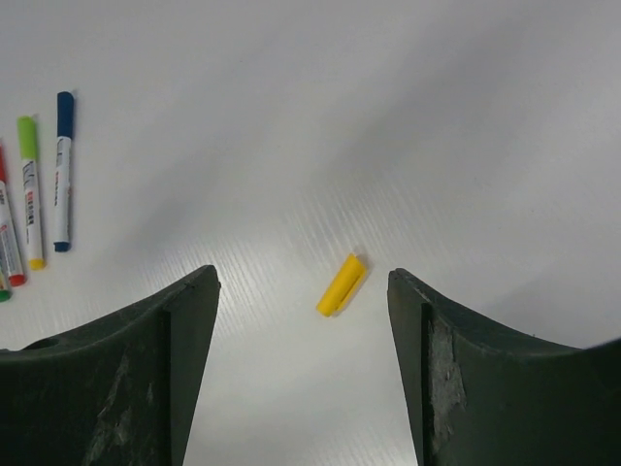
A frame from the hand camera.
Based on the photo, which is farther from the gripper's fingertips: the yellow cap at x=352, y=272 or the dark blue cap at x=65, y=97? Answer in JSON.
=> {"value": "dark blue cap"}
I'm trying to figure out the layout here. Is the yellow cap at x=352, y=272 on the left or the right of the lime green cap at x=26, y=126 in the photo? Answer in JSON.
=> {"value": "right"}
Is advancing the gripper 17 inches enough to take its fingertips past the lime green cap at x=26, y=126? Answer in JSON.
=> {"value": true}
